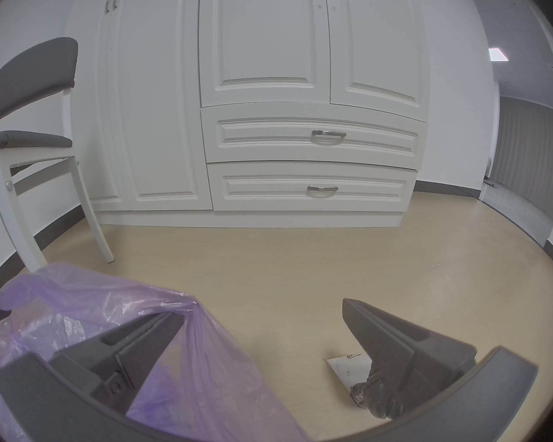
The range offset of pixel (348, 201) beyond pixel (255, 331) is 11.7 in.
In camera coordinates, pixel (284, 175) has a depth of 22.0 in.
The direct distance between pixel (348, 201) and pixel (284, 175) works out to 10.2 in.
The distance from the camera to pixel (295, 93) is 17.0 in.
